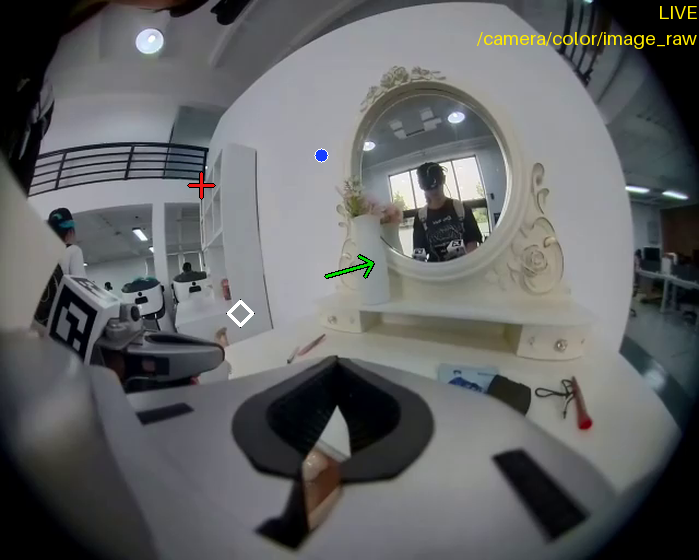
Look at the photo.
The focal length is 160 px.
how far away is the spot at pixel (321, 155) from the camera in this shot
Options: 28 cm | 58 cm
58 cm
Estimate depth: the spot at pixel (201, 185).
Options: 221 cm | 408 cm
221 cm
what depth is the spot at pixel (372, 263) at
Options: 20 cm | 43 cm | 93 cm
43 cm
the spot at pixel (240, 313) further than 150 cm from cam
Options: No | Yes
No
